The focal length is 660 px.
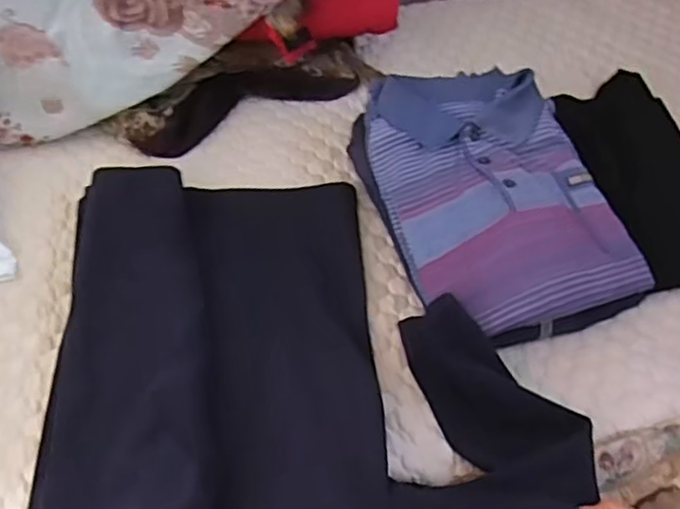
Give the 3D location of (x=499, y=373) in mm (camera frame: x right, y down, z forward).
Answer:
(148, 111, 611)

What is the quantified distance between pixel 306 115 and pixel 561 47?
42.1 centimetres

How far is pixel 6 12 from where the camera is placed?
0.707 meters

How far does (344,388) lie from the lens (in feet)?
1.974

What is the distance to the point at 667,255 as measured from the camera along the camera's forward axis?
766 millimetres

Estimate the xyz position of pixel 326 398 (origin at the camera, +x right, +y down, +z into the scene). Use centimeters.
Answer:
(-1.3, 13.0, 59.5)

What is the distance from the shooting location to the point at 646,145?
846 mm

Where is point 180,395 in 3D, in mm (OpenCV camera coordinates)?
(-146, 129, 603)

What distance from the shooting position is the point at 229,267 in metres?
0.690

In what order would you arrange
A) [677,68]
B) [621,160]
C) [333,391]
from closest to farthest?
1. [333,391]
2. [621,160]
3. [677,68]

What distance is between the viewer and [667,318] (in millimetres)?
717

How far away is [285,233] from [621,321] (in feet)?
1.225

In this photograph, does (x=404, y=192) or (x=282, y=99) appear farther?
(x=282, y=99)

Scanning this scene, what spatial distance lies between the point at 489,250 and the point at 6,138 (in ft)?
1.870

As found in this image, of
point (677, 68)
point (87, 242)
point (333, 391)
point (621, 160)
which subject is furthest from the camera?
point (677, 68)

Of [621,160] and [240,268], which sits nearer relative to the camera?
[240,268]

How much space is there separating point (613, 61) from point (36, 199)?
32.05 inches

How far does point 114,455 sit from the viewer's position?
1.838 ft

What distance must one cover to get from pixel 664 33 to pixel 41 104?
0.911 metres

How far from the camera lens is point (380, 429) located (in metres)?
0.569

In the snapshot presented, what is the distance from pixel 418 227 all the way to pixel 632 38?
58.4 centimetres

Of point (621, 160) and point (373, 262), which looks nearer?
point (373, 262)

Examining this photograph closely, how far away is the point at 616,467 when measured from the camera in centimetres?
62.2
